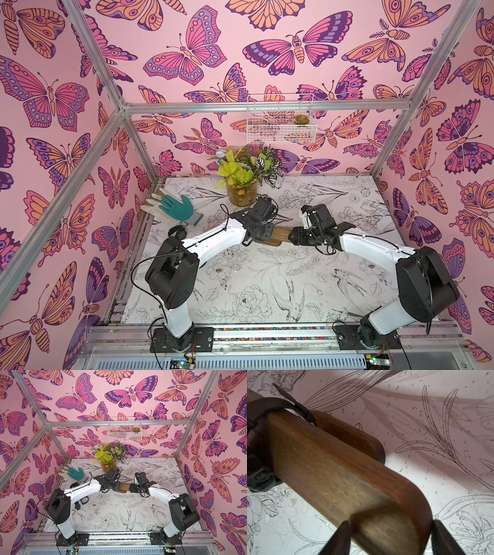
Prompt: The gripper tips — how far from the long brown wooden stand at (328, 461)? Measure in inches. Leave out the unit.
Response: 2

